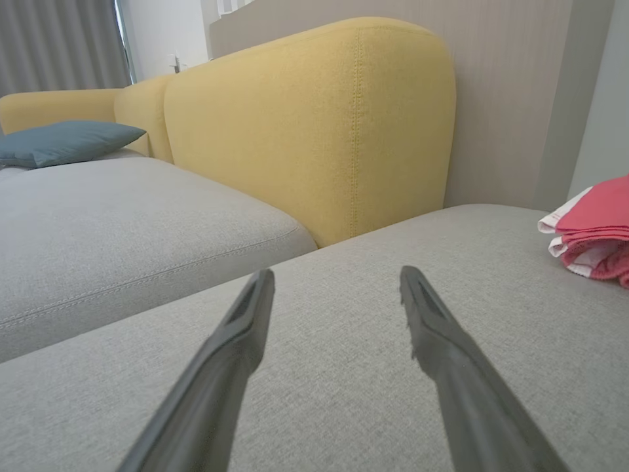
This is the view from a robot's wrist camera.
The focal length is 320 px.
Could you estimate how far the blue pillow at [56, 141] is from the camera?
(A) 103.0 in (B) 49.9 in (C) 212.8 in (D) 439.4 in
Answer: B
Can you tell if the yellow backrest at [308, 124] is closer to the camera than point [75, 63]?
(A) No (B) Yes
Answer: B
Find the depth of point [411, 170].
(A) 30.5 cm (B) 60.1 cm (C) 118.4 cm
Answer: B
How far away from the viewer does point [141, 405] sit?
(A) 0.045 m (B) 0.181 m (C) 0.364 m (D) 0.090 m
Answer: B
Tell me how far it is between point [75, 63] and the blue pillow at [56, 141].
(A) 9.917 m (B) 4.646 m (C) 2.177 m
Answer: C
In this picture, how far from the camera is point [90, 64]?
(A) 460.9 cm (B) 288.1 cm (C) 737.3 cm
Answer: B
